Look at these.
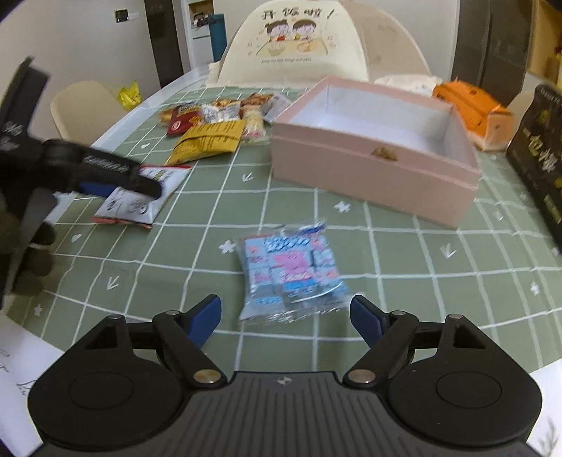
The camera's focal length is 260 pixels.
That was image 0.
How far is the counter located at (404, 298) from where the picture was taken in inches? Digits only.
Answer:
7.0
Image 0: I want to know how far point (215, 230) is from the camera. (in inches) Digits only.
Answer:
9.1
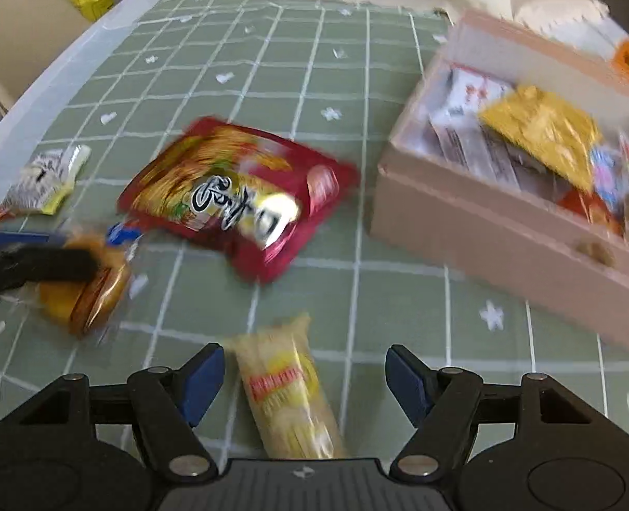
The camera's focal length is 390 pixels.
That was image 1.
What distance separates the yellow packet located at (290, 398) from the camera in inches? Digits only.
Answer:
5.9
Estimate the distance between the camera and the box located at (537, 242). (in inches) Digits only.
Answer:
6.0
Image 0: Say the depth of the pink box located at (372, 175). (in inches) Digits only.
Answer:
8.8
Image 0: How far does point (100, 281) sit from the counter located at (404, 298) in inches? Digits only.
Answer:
10.2
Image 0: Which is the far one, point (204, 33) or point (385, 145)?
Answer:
point (204, 33)
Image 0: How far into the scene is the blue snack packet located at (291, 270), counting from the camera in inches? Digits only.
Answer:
7.4
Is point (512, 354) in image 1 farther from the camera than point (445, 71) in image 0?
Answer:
no
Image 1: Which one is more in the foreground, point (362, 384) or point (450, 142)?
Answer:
point (362, 384)
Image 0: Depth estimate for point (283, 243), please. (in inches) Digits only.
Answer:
8.1
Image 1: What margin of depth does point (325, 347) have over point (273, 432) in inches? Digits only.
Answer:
1.6
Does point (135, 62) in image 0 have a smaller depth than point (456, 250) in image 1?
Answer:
no
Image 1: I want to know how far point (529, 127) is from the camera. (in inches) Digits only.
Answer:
8.2
